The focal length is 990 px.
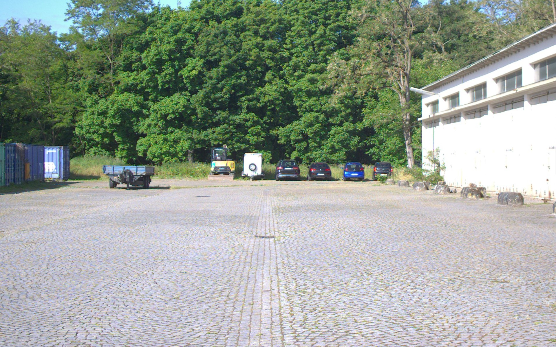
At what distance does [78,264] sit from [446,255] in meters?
5.68

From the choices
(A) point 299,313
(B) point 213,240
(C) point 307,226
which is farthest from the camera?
(C) point 307,226

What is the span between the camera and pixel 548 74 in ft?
117

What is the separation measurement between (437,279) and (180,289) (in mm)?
3248

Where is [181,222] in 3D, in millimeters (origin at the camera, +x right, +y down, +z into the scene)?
(-2428, 1342, 25360)

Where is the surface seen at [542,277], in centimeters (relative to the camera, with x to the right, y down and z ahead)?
(331, 133, 1235)

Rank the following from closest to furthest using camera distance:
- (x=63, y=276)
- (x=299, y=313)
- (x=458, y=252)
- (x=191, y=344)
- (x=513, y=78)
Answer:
(x=191, y=344) → (x=299, y=313) → (x=63, y=276) → (x=458, y=252) → (x=513, y=78)

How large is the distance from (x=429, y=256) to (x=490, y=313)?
5938mm

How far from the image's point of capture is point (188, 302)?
10.8 meters

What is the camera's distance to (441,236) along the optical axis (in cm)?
1916

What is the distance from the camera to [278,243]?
19807 mm

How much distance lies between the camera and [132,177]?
57.6 meters

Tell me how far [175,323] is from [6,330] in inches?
61.6

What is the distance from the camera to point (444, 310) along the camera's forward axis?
32.5 ft

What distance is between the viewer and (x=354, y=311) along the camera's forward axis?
10.1 m

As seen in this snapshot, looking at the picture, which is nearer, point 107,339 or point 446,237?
point 107,339

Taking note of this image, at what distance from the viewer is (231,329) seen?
30.4ft

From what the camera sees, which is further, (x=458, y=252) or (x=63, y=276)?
(x=458, y=252)

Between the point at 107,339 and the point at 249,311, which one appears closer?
the point at 107,339

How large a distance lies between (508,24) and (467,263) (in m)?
68.4

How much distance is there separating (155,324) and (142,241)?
10350 mm

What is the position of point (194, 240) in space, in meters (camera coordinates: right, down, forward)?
(-1.64, 1.42, 20.00)

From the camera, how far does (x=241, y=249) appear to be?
1797 centimetres
